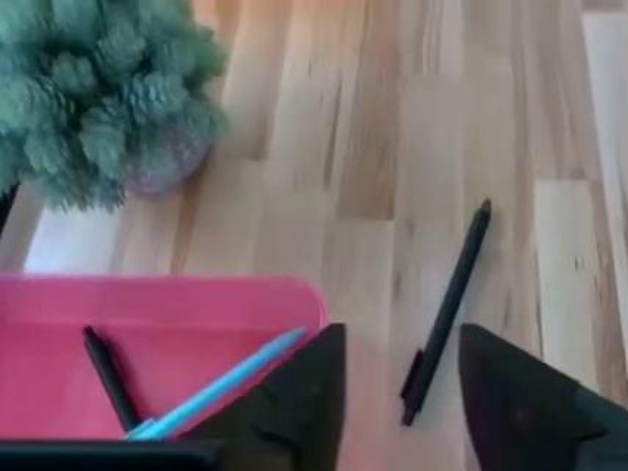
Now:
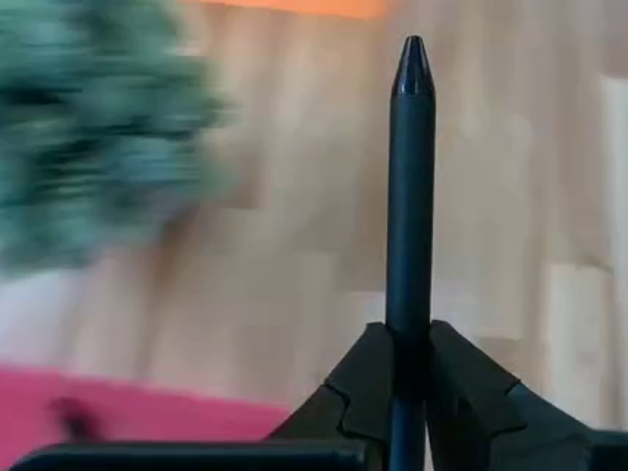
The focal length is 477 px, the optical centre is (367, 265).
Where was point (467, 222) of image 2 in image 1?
[455, 152]
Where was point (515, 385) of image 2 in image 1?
on the gripper
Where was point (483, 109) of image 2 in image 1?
[467, 55]
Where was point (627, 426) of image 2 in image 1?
[620, 321]
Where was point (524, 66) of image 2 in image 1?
[505, 14]
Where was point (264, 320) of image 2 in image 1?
[274, 249]
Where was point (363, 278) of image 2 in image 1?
[360, 207]
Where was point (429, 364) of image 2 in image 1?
on the gripper
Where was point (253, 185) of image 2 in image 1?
[261, 139]
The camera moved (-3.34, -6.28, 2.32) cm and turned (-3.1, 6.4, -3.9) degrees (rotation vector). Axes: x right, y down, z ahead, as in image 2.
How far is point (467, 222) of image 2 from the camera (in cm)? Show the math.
In image 1: (455, 152)
Lens distortion: small
Corrected for the turn = (455, 152) rotated by (3.1, -6.4, 3.9) degrees = (410, 131)
Parallax in y = 131 - 222 = -91 px
Pixels from centre = 131 - 265 = -134 px
Depth = (focal length * move down - pixels from centre * move ahead) / parallax = (477 * (-6.28) - (-134) * 2.32) / (-91) = (-2995.56 - (-310.88)) / (-91) = -2684.68 / (-91) = 29.5 cm
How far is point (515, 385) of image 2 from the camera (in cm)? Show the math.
In image 1: it moves with the camera, so can't triangulate
Estimated depth ≈ 7.5 cm
